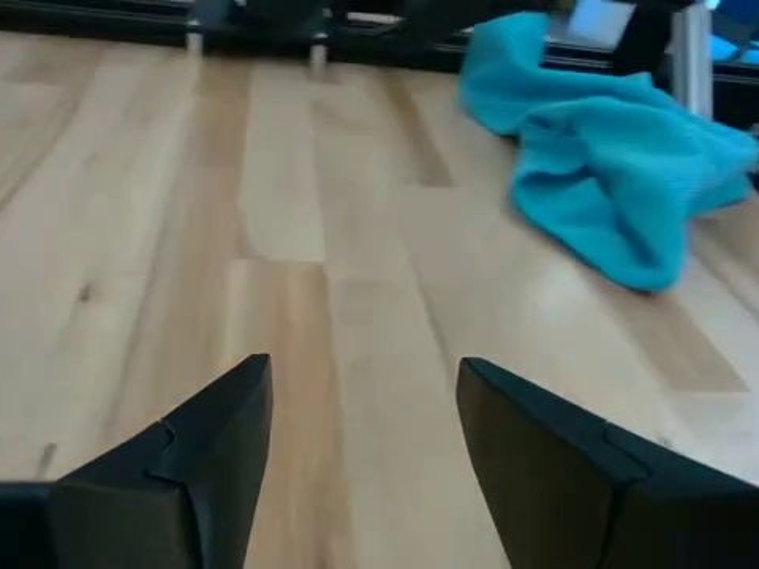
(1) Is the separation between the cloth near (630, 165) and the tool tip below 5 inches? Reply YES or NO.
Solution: NO
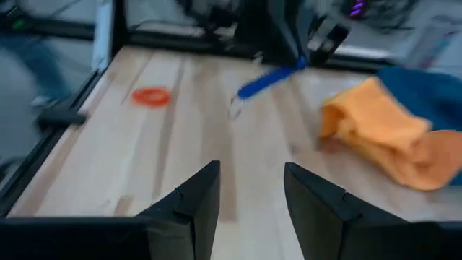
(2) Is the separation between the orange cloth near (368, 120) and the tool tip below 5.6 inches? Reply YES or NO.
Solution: NO
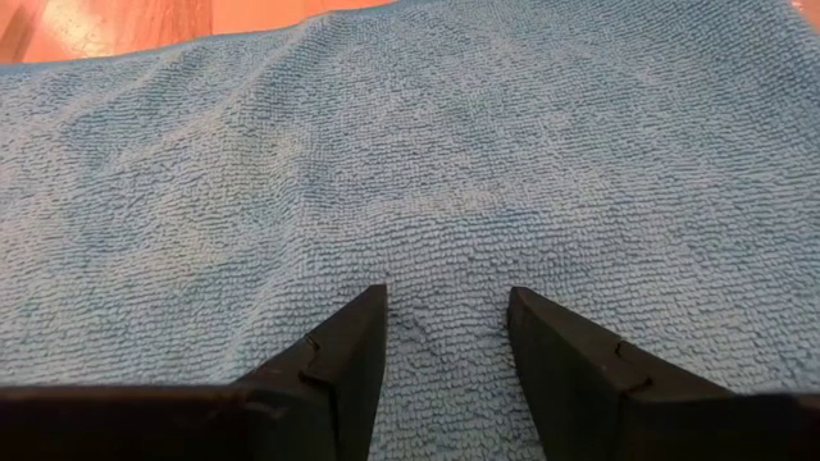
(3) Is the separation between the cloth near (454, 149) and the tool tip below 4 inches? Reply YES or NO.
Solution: YES
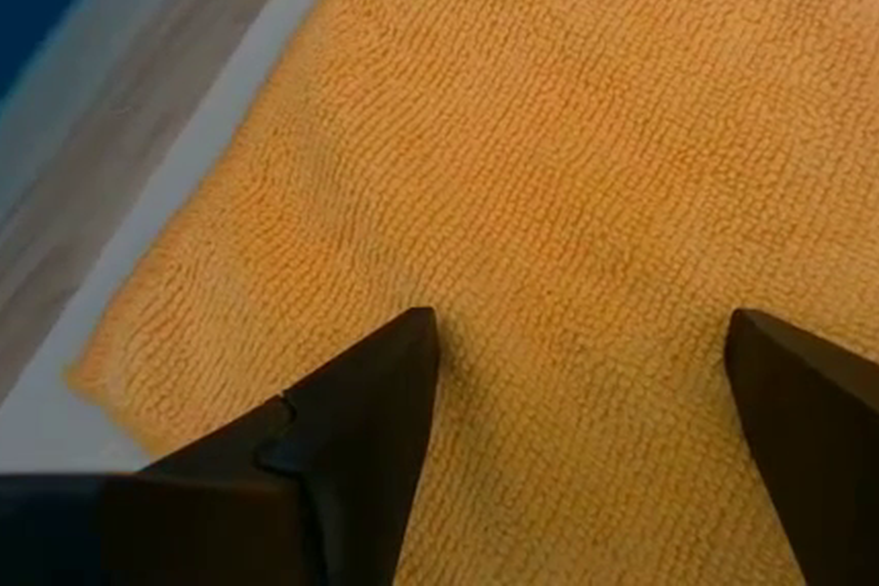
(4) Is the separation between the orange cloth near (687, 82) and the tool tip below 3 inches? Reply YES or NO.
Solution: YES
